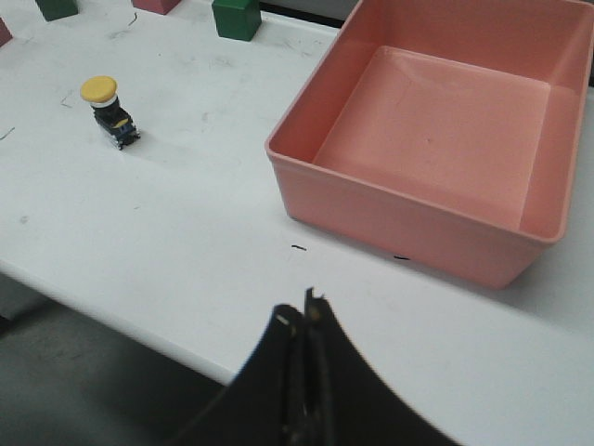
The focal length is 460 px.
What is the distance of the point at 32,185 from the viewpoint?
0.51 meters

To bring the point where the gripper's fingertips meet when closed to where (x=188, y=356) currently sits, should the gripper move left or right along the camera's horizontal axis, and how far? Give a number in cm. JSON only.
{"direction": "left", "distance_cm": 9.2}

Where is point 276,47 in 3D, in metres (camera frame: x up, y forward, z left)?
(0.225, 0.628, 0.025)

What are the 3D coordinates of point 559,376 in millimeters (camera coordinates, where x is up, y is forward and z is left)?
(-130, 364, -209)

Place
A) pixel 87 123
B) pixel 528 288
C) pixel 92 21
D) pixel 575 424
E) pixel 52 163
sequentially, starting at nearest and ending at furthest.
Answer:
pixel 575 424 < pixel 528 288 < pixel 52 163 < pixel 87 123 < pixel 92 21

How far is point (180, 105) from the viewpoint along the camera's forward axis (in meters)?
0.57

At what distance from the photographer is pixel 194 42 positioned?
64.5cm

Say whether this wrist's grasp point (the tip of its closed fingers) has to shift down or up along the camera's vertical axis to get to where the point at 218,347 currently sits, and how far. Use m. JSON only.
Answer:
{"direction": "down", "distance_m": 0.083}

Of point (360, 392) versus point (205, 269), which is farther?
point (205, 269)

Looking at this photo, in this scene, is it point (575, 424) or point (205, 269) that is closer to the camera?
point (575, 424)

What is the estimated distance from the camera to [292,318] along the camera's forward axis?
10.1 cm

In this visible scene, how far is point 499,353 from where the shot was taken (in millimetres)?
377

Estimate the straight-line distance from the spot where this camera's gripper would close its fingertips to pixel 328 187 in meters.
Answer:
0.27

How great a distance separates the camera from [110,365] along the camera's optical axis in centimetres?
115.3

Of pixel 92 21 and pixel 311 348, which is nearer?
pixel 311 348

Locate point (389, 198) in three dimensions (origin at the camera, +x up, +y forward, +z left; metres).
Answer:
(0.011, 0.359, -0.075)

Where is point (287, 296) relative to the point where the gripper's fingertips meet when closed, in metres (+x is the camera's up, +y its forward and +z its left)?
(-0.045, 0.299, 0.009)

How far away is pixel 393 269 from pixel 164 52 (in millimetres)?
439

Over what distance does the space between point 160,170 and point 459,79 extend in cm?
37.7

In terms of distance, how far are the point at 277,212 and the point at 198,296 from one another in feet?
0.38

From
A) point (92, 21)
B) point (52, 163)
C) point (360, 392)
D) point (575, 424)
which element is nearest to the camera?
point (360, 392)

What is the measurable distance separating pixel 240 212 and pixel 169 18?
37.8 cm

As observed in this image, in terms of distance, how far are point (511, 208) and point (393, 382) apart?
0.21 metres

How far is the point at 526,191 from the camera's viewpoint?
46.5 cm

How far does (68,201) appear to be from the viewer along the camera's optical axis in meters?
0.49

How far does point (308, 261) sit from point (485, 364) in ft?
0.56

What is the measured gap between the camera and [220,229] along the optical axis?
0.46m
